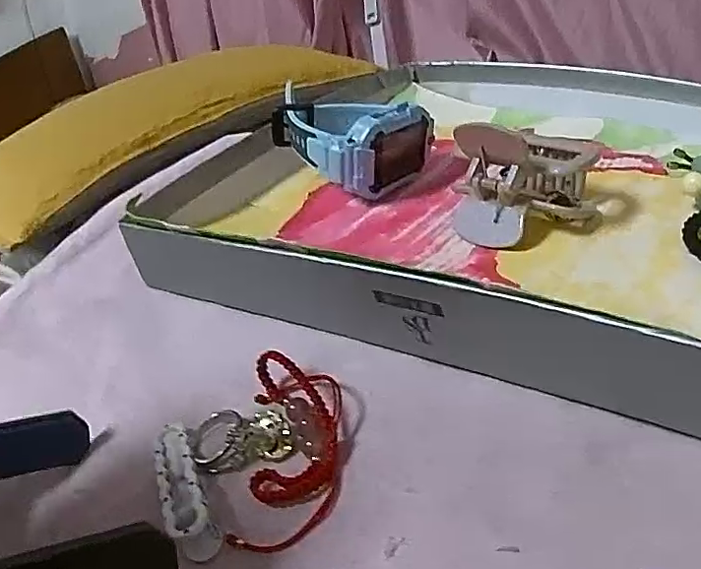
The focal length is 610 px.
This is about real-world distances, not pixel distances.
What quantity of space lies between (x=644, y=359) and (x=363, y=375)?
9.1 cm

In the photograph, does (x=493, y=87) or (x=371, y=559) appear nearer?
(x=371, y=559)

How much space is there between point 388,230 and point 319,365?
3.38 inches

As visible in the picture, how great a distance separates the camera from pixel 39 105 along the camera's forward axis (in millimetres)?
2316

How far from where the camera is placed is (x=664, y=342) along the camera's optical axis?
0.416 ft

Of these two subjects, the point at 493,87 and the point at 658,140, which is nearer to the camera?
the point at 658,140

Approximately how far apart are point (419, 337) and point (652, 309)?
7.9cm

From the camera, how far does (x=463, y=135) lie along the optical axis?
23.6 centimetres

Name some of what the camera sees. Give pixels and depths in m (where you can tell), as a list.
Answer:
- white hair clip [182,489]: 0.165 m
- red cord bracelet [295,430]
- blue watch [374,150]: 0.277 m
- grey tray [605,371]: 0.145 m
- silver ring [217,445]

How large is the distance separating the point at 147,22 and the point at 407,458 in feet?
7.304

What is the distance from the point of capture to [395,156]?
28.9cm

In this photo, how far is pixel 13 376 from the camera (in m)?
0.263

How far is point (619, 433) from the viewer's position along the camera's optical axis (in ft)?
0.489

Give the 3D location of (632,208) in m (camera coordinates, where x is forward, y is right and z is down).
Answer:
(0.246, 0.120, -0.038)

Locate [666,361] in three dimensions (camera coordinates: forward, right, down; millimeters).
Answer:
(130, 75, 16)

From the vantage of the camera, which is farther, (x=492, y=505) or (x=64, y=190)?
(x=64, y=190)

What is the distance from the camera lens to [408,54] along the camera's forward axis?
1.422 m

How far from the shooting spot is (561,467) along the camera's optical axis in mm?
145
